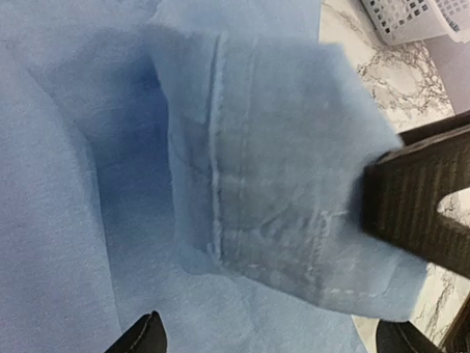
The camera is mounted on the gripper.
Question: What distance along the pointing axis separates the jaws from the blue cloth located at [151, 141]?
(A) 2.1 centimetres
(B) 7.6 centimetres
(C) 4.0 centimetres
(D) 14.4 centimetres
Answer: D

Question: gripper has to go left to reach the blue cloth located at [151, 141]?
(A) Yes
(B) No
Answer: A

